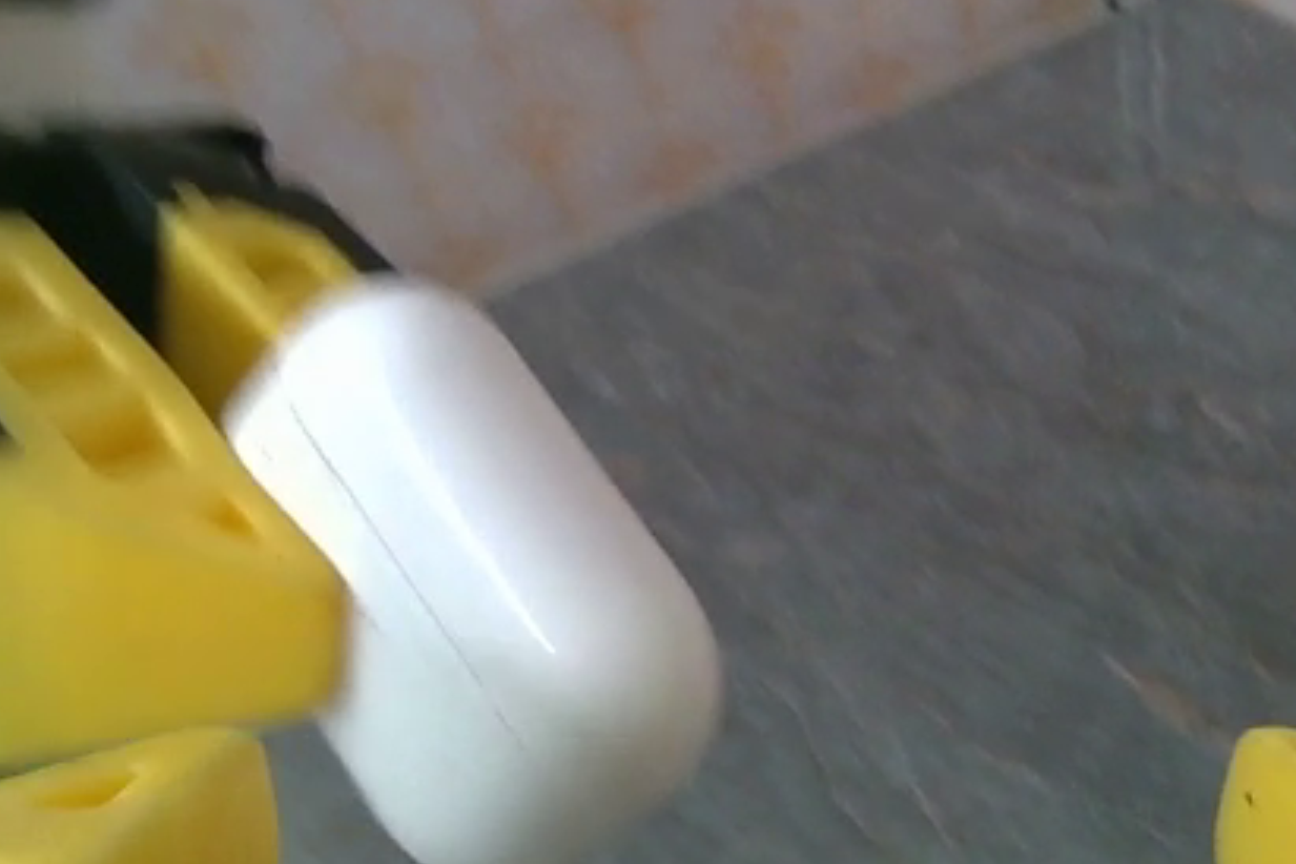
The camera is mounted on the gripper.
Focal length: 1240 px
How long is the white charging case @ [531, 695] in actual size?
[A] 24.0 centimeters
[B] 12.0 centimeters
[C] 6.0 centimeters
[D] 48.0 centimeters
C
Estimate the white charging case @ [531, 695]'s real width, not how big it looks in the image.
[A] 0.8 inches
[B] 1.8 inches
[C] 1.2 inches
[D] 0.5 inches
C
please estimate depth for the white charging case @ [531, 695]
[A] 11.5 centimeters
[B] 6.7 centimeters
A
